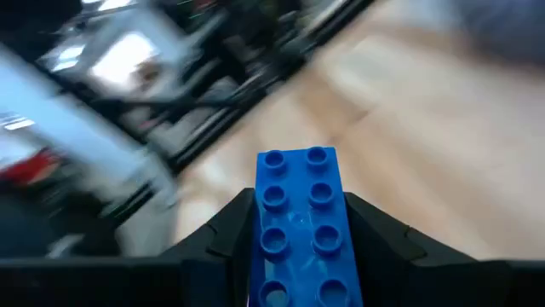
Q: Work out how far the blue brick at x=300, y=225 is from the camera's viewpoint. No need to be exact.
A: About 0.09m
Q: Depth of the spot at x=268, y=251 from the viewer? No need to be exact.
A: About 0.08m
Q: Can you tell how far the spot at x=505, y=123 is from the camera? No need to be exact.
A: About 0.24m
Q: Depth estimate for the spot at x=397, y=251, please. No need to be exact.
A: About 0.06m
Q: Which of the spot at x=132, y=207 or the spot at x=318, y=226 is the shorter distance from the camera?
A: The spot at x=318, y=226
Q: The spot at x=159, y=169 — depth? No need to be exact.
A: About 0.62m
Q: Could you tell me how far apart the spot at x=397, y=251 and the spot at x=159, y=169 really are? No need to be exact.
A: About 0.63m
